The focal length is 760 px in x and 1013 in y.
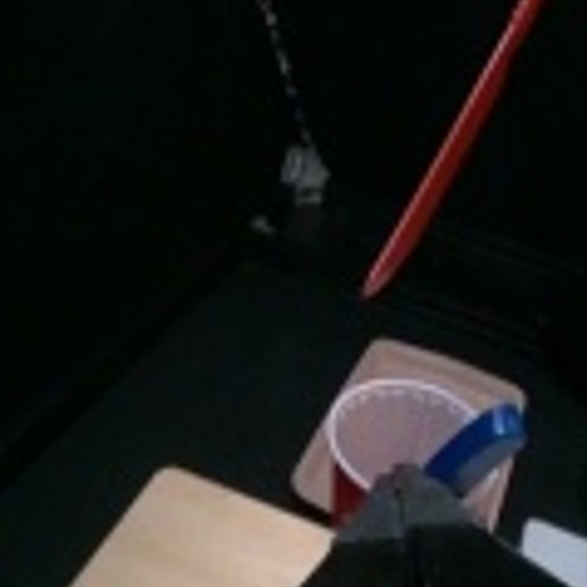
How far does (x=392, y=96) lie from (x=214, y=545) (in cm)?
76.4

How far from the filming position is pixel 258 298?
764 millimetres

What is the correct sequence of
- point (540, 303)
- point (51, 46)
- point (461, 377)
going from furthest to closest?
point (540, 303), point (461, 377), point (51, 46)

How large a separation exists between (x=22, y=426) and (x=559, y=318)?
52.1 cm

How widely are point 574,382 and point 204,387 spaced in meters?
0.36

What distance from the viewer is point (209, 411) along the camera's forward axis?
0.63 meters

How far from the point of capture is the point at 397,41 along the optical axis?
3.297 feet

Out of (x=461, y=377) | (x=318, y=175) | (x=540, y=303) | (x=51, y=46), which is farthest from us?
(x=318, y=175)

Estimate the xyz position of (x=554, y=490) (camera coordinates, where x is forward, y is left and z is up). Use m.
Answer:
(0.591, -0.212, -0.119)

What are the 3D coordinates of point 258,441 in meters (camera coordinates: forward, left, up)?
(0.603, 0.026, -0.088)

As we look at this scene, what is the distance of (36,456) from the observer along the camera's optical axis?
57.3 centimetres

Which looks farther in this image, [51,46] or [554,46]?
[554,46]

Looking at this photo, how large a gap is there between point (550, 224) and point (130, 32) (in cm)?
58.3

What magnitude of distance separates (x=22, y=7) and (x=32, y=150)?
0.236 feet

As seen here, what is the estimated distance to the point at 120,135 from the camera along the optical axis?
2.157 feet

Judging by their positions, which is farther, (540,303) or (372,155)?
(372,155)

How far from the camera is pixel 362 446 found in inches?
17.95

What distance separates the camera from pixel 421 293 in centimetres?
81.2

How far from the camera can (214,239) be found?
83.4 centimetres

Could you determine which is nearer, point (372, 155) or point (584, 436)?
point (584, 436)

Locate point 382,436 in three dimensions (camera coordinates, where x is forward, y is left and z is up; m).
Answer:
(0.465, -0.055, -0.067)

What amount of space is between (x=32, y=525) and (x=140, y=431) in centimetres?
10.7

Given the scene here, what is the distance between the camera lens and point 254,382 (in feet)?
2.18
